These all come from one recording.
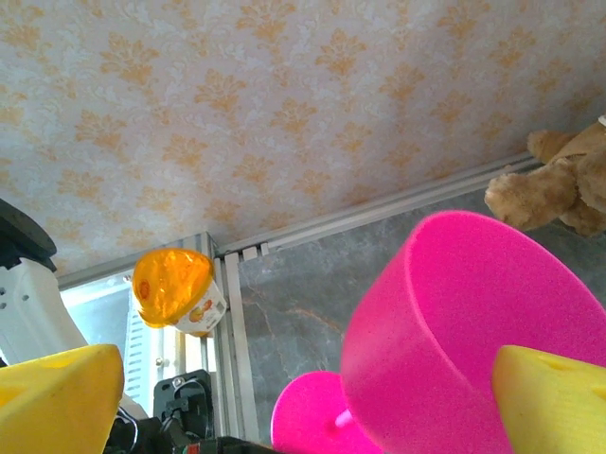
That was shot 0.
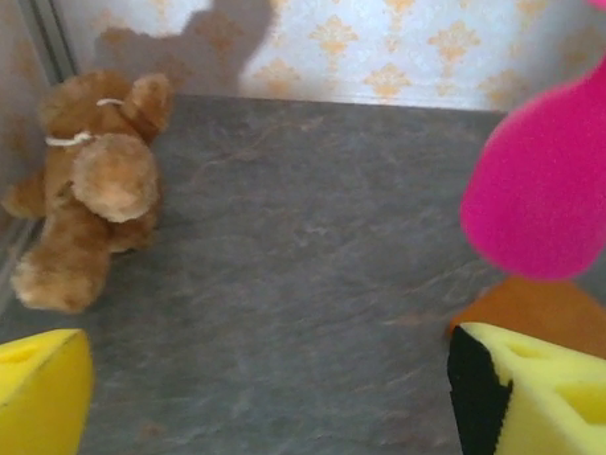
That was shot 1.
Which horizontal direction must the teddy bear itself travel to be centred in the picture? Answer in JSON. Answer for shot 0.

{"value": "left"}

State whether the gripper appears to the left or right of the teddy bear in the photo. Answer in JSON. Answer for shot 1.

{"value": "right"}

